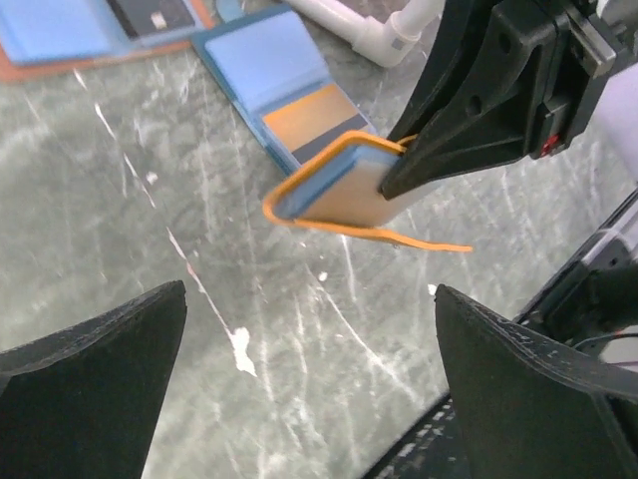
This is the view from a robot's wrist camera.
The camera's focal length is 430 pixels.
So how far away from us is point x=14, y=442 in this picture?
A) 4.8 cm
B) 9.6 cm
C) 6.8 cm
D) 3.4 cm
C) 6.8 cm

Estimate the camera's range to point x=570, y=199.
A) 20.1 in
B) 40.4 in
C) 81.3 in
A) 20.1 in

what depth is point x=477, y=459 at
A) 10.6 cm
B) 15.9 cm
A) 10.6 cm

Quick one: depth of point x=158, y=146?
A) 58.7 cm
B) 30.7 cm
B) 30.7 cm

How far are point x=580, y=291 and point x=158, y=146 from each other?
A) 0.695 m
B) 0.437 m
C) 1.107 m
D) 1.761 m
B) 0.437 m

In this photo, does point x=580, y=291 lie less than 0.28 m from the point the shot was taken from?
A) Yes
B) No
B) No

